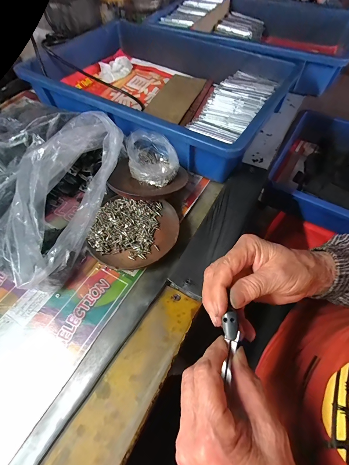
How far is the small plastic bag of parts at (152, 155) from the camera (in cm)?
33.6
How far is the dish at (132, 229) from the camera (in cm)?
29.7
